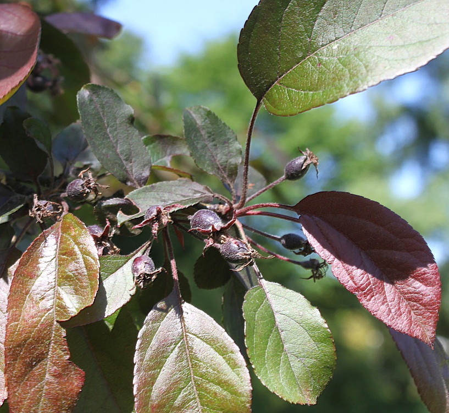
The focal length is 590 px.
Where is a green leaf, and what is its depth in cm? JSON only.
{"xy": [288, 342], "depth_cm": 19.2}
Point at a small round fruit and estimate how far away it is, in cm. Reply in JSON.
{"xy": [205, 221], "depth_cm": 19.2}
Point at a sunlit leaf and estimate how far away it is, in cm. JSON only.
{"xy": [376, 259], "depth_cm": 18.9}
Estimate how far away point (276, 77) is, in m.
0.19
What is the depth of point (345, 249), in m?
0.19
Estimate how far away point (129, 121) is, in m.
0.22
